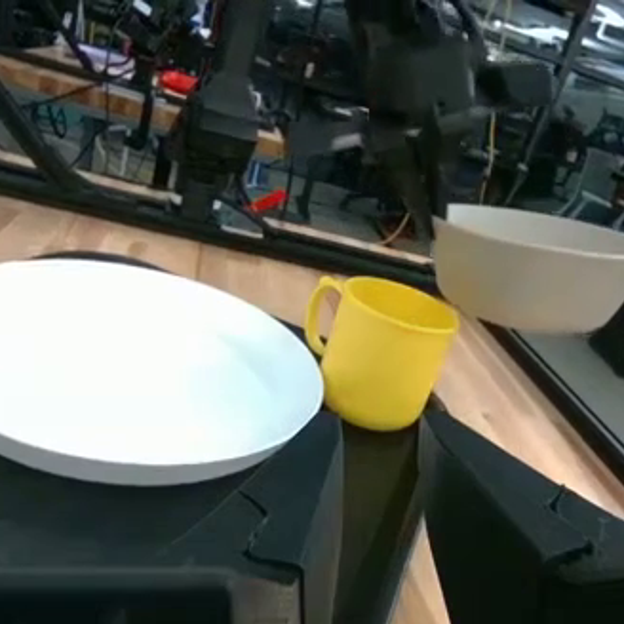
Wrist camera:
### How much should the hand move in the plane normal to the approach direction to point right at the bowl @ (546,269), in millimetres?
right by 124 / down by 40

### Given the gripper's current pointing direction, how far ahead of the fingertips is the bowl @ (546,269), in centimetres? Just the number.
28.8

